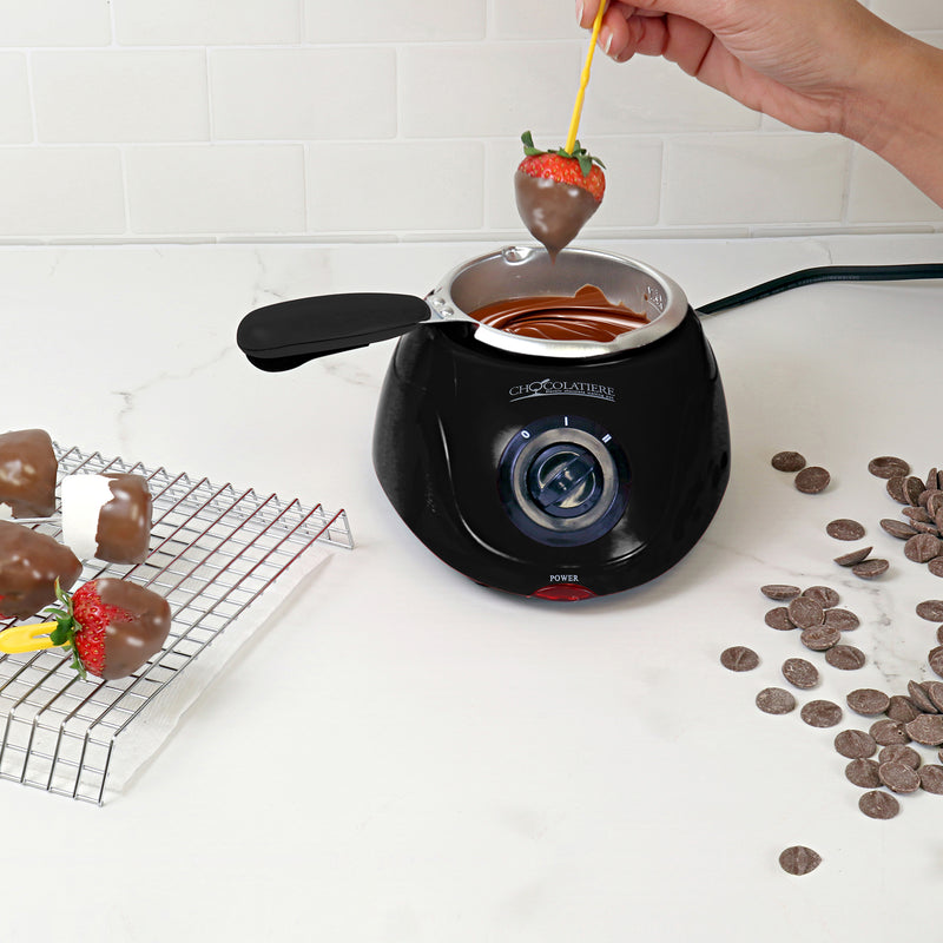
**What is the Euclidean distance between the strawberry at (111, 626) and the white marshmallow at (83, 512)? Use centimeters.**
The 3D distance between the strawberry at (111, 626) and the white marshmallow at (83, 512) comes to 6.6 cm.

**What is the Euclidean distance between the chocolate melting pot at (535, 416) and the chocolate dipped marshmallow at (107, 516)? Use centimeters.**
The 3D distance between the chocolate melting pot at (535, 416) and the chocolate dipped marshmallow at (107, 516) comes to 15.8 cm.

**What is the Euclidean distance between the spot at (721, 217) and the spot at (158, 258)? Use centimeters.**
The 3D distance between the spot at (721, 217) and the spot at (158, 258) comes to 29.9 cm.

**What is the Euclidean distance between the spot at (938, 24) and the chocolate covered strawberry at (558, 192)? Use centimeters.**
The 3D distance between the spot at (938, 24) and the chocolate covered strawberry at (558, 192) comes to 35.3 cm.

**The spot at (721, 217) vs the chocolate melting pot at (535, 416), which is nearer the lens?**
Between the spot at (721, 217) and the chocolate melting pot at (535, 416), the lens is nearest to the chocolate melting pot at (535, 416).

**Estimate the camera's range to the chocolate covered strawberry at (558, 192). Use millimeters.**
The chocolate covered strawberry at (558, 192) lies at roughly 707 mm from the camera.

